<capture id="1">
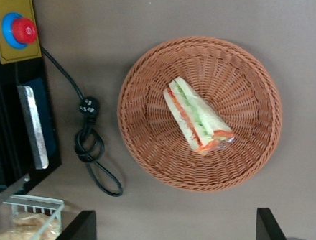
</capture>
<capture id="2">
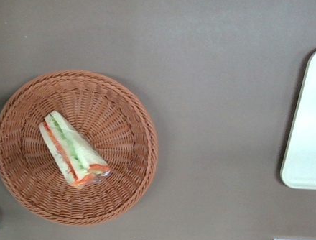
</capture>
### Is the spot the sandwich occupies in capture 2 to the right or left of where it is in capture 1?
left

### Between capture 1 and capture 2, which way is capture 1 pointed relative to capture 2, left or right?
left

